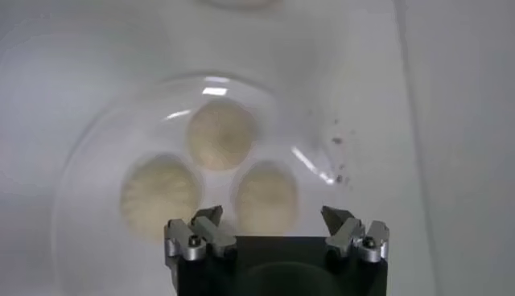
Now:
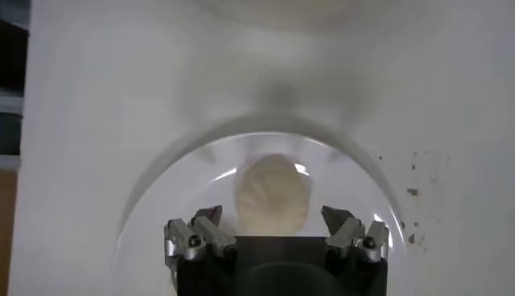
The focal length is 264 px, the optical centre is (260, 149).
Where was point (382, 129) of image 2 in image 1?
[311, 89]
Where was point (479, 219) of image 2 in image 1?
[391, 165]
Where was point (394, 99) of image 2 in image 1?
[320, 67]
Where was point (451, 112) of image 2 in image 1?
[364, 80]
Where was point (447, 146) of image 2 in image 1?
[362, 106]
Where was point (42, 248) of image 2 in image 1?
out of view
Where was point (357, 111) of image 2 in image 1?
[290, 74]
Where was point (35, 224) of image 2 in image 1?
out of view
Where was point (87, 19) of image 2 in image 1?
out of view
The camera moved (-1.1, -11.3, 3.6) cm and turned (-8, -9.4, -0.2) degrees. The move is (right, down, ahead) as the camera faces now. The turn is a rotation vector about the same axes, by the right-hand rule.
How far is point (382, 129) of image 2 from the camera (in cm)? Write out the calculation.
Same point in image 1: (311, 89)
Lens distortion: small
Corrected for the turn = (311, 89) rotated by (8, 9.4, 0.2) degrees = (362, 45)
Shift in y = 45 - 129 = -84 px
Pixels from centre = 45 - 149 = -104 px
Depth = (focal length * move down - pixels from centre * move ahead) / shift = (264 * (-11.3) - (-104) * 3.6) / (-84) = (-2983.2 - (-374.4)) / (-84) = -2608.8 / (-84) = 31.1 cm
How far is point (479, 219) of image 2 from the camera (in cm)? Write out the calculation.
Same point in image 1: (391, 165)
Lens distortion: small
Corrected for the turn = (391, 165) rotated by (8, 9.4, 0.2) degrees = (451, 128)
Shift in y = 128 - 219 = -91 px
Pixels from centre = 128 - 149 = -21 px
Depth = (focal length * move down - pixels from centre * move ahead) / shift = (264 * (-11.3) - (-21) * 3.6) / (-91) = (-2983.2 - (-75.6)) / (-91) = -2907.6 / (-91) = 32.0 cm
